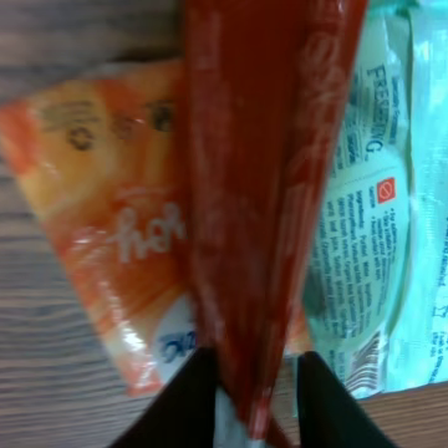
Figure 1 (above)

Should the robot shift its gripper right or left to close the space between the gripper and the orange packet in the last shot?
Left.
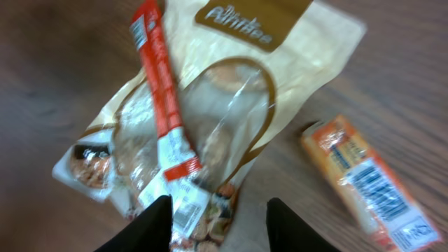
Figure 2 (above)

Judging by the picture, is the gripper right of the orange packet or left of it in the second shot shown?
Left.
